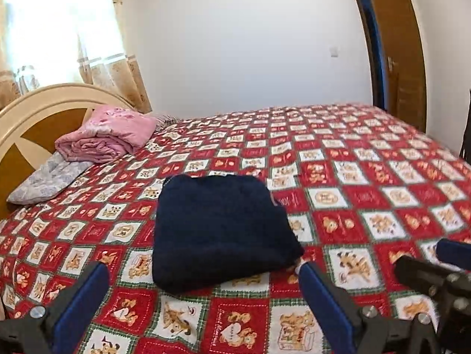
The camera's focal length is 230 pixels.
the bed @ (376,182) depth value - 0.444 m.
sensor-to-folded navy garment distance - 0.359 m.
the folded navy garment @ (222,230) / the bed distance - 0.419 m.
object width the folded navy garment - 0.218 m.
